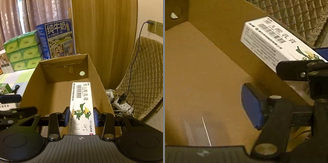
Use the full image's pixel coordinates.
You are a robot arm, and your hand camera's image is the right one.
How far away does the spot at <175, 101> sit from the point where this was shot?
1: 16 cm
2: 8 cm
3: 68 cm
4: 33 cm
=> 4: 33 cm
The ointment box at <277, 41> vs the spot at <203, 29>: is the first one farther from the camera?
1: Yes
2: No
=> 2: No
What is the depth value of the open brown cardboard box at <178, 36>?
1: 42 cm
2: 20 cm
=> 1: 42 cm
